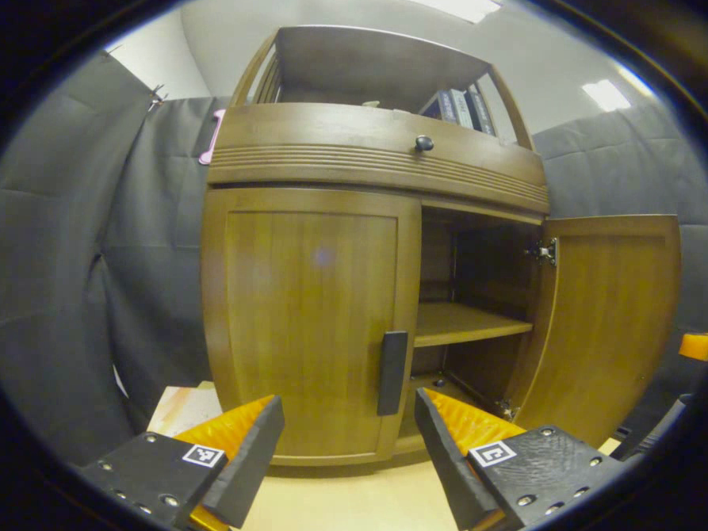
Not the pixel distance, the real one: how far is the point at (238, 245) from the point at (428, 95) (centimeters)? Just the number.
75.0
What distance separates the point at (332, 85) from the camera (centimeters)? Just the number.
60.7
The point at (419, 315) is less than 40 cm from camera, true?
No.
